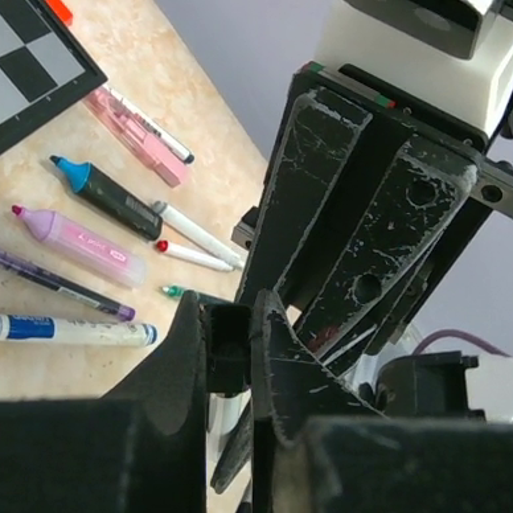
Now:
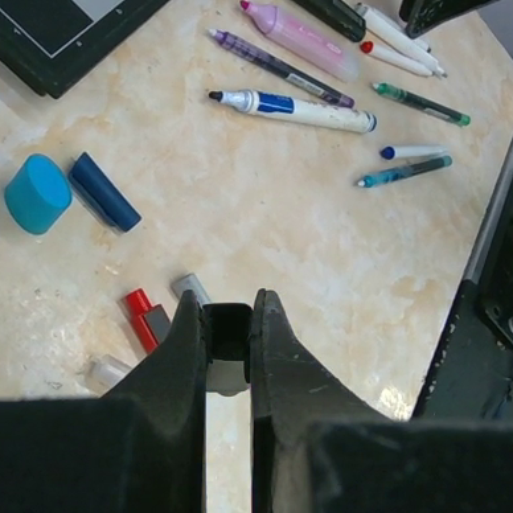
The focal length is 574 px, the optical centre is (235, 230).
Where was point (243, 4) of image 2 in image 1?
[16, 209]
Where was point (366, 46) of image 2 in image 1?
[161, 246]
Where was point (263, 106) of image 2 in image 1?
[15, 333]
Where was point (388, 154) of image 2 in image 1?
hidden
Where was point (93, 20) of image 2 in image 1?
out of view
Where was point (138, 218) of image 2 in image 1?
out of view
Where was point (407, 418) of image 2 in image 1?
on the gripper
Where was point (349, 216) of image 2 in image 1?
hidden
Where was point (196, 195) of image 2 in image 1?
out of view
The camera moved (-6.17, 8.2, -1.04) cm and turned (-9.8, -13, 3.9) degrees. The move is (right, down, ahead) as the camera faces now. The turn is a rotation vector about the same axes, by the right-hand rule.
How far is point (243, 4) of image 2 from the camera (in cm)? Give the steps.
In image 1: (16, 209)
Lens distortion: small
Without the rotation = (16, 209) rotated by (9.8, 13, -3.9) degrees = (149, 123)
Shift in y = 123 - 4 = 119 px
Pixels from centre = 123 - 230 = -107 px
Depth = (focal length * move down - pixels from centre * move ahead) / shift = (574 * 8.2 - (-107) * (-1.04)) / 119 = (4706.8 - 111.28) / 119 = 4595.52 / 119 = 38.6 cm
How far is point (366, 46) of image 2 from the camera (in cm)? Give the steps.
In image 1: (161, 246)
Lens distortion: small
Without the rotation = (161, 246) rotated by (9.8, 13, -3.9) degrees = (290, 148)
Shift in y = 148 - 46 = 102 px
Pixels from centre = 148 - 230 = -82 px
Depth = (focal length * move down - pixels from centre * move ahead) / shift = (574 * 8.2 - (-82) * (-1.04)) / 102 = (4706.8 - 85.28) / 102 = 4621.52 / 102 = 45.3 cm
